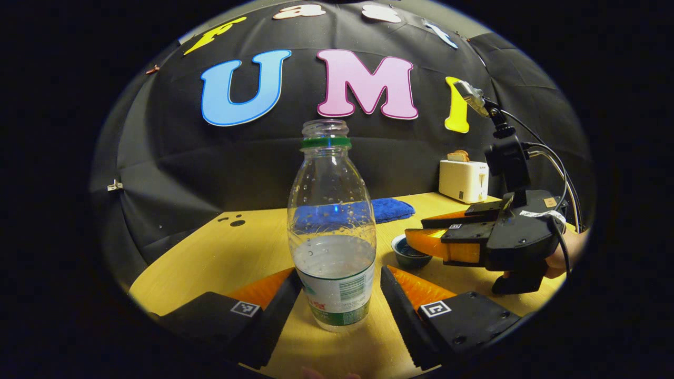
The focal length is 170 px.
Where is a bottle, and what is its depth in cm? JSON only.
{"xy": [330, 213], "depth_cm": 9.8}
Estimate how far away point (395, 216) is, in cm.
44.8
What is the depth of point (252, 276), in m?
0.24
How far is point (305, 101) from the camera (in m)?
0.44
